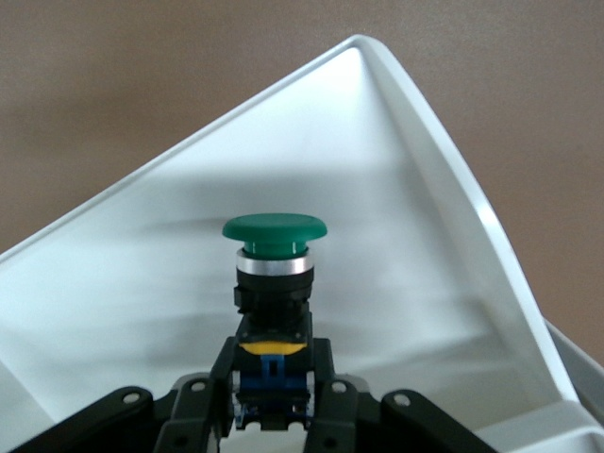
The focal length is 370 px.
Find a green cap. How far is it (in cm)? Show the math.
Pixel: (274, 236)
Edges: (226, 236), (322, 236)
Apparent size = 322 - 226 = 96 px
Actual size ≈ 3.7 cm
Depth = focal length × actual size / apparent size = 370 × 3.7 / 96 = 14.3 cm
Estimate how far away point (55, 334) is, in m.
0.257
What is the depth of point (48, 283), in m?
0.246
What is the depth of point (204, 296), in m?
0.243
